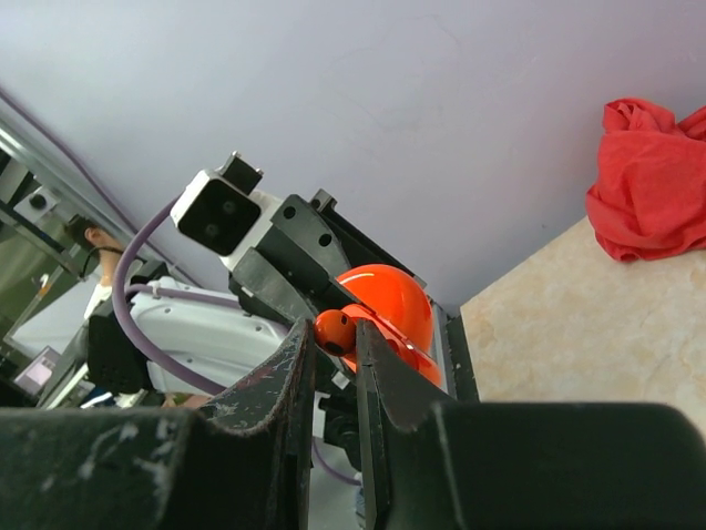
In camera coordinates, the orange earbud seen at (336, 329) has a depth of 14 centimetres.
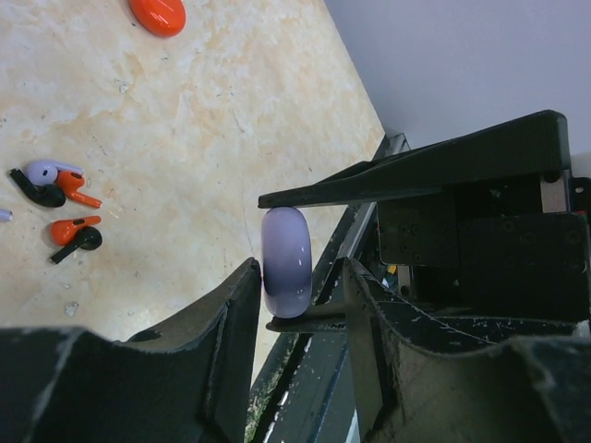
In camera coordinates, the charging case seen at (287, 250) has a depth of 14 centimetres.
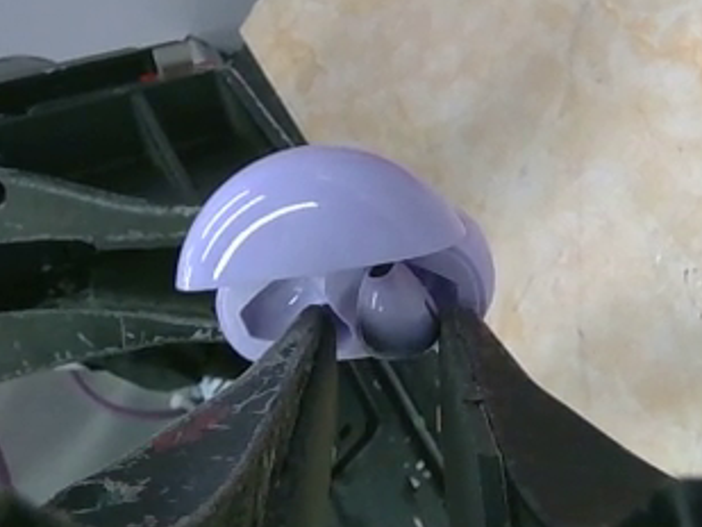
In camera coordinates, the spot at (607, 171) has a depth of 42 centimetres.
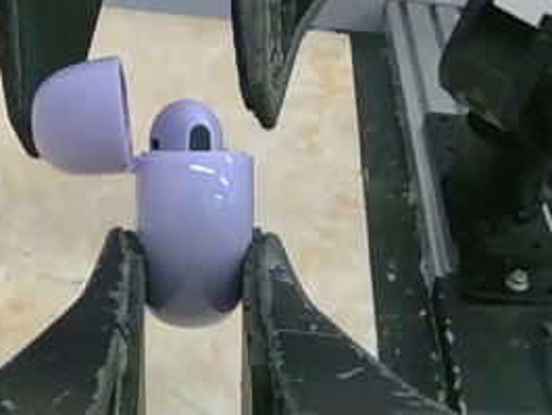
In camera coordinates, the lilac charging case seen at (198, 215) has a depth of 13 centimetres.
